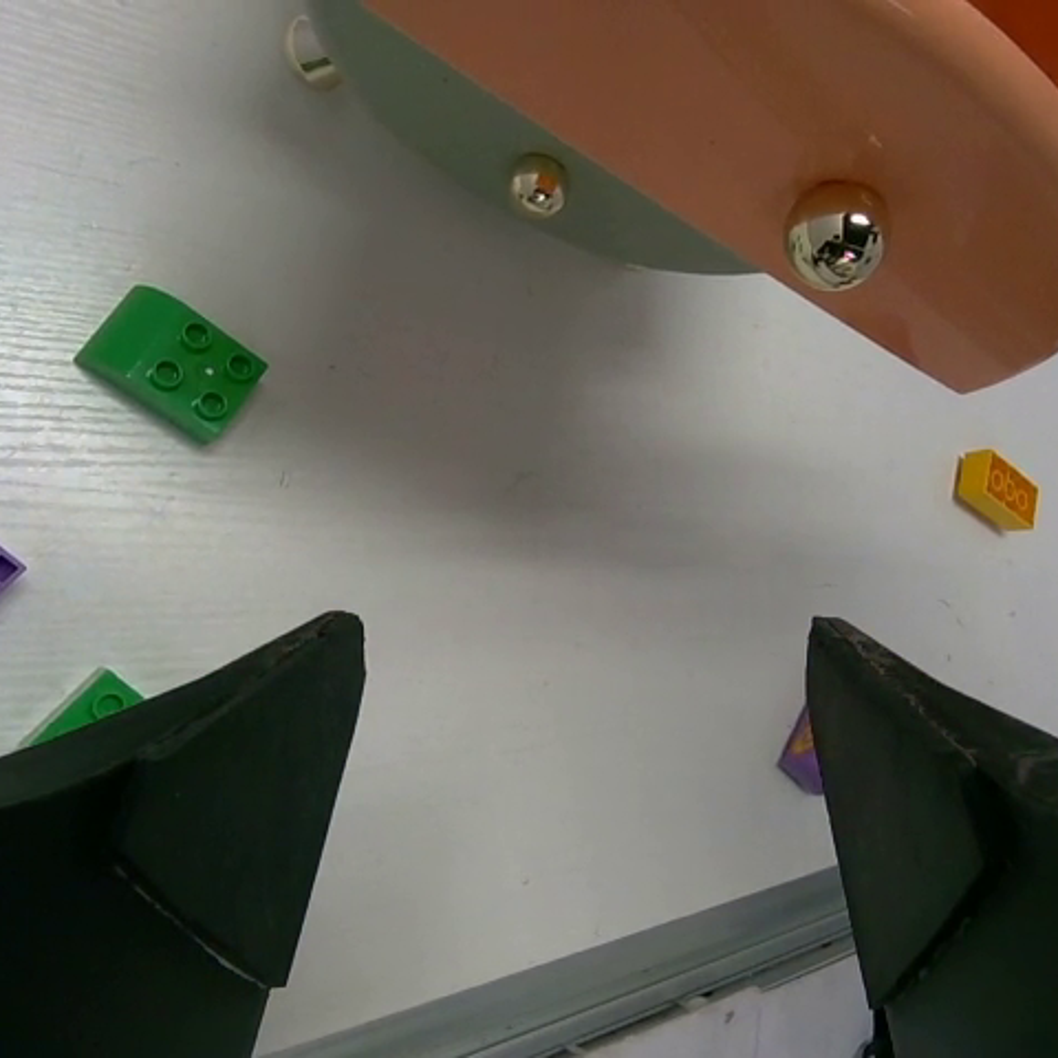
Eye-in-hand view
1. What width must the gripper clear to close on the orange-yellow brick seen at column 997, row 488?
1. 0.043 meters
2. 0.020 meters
1
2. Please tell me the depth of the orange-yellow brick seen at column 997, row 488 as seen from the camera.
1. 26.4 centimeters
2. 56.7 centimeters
2
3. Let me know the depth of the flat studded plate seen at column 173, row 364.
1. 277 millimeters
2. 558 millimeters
1
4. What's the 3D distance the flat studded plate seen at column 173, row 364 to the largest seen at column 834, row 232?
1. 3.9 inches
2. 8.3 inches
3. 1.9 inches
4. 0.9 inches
2
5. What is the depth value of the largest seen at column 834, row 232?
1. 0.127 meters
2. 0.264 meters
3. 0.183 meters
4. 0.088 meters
3
